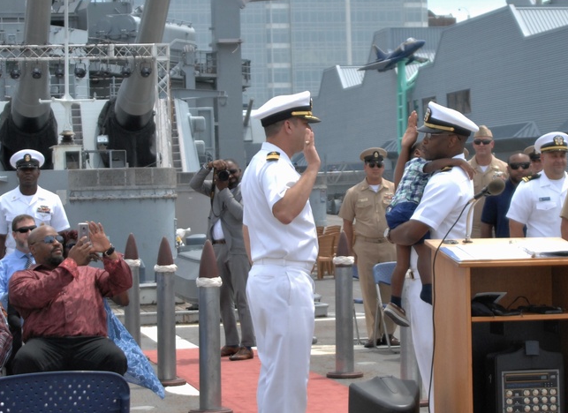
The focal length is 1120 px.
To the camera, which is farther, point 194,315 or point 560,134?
point 194,315

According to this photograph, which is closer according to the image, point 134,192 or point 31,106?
point 134,192

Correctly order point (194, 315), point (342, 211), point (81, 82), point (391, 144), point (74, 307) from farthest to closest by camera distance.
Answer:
1. point (391, 144)
2. point (81, 82)
3. point (194, 315)
4. point (342, 211)
5. point (74, 307)

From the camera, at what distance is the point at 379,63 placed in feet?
170

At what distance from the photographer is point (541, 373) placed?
4867mm

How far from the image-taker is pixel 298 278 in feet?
18.0

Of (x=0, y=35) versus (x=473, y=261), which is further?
(x=0, y=35)

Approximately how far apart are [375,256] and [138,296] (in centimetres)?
242

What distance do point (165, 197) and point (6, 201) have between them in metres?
4.77

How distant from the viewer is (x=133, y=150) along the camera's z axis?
59.3ft

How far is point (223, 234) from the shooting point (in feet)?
32.6

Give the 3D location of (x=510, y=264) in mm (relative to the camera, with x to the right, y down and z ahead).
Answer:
(950, 243, 4736)

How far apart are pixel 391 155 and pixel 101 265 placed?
39544 millimetres

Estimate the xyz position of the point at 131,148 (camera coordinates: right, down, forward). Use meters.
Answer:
(-2.49, -0.94, 18.08)

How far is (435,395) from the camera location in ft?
16.8

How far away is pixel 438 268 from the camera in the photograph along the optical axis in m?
5.10

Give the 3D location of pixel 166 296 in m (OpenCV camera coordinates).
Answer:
(-0.94, 0.72, 8.92)

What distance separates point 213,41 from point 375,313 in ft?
72.6

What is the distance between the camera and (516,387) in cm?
483

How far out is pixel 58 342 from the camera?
6.51 m

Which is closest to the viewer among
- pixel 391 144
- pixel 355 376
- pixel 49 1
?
pixel 355 376

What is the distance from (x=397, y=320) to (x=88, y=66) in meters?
19.4

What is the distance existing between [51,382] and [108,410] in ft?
0.85
